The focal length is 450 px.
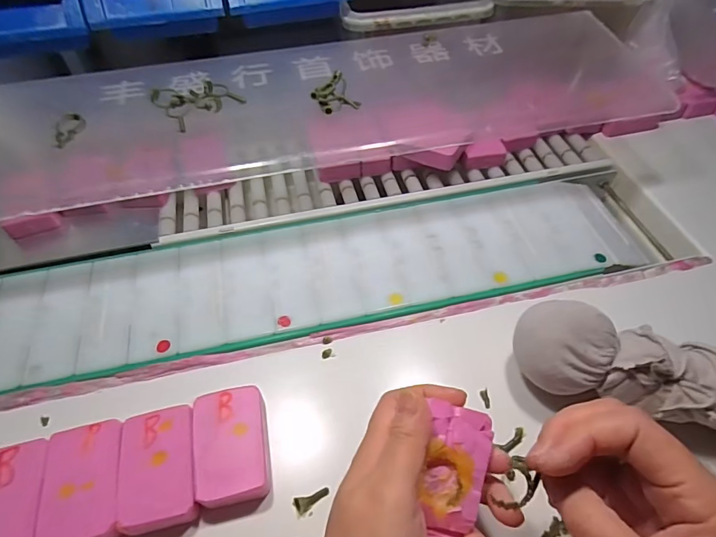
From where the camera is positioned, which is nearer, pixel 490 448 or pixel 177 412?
pixel 490 448

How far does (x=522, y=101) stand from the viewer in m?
0.505

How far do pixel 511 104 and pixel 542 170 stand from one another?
82mm

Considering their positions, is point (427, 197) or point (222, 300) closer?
point (222, 300)

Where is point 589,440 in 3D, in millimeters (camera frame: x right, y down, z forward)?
(101, 75, 194)

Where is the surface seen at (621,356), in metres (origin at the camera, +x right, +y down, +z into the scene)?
(0.174, 0.058, 0.294)

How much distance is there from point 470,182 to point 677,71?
31.1 centimetres

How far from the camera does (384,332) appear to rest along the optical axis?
1.200 ft

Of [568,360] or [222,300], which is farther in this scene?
[222,300]

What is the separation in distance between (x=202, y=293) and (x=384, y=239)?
0.554 feet

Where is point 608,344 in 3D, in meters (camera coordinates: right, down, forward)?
(0.165, 0.050, 0.294)

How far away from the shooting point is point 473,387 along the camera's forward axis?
33.5cm

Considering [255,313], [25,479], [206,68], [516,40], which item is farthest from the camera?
[516,40]

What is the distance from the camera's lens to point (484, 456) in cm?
24.5

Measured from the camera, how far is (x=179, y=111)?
377mm

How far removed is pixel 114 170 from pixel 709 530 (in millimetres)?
539

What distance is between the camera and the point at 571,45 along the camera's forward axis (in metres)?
0.503

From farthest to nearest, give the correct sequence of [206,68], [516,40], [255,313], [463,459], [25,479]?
1. [516,40]
2. [206,68]
3. [255,313]
4. [25,479]
5. [463,459]

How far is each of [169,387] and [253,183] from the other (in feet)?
0.782

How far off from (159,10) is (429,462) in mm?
449

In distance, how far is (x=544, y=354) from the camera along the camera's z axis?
297 millimetres

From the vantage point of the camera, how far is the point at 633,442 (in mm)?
190

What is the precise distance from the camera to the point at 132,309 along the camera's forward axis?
373mm
